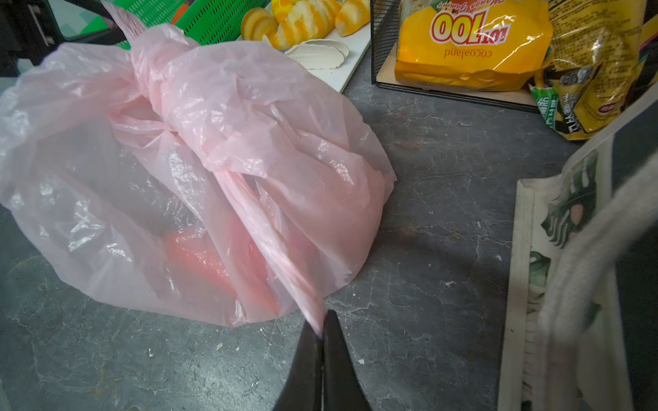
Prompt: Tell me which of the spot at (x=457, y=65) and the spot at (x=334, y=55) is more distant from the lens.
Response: For the spot at (x=457, y=65) versus the spot at (x=334, y=55), the deeper object is the spot at (x=334, y=55).

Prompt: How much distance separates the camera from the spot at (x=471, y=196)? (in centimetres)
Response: From the lens, the spot at (x=471, y=196) is about 22.5 cm away.

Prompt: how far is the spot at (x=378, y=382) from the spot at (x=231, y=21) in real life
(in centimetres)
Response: In the real scene, the spot at (x=231, y=21) and the spot at (x=378, y=382) are separated by 56.8 cm, point to point.

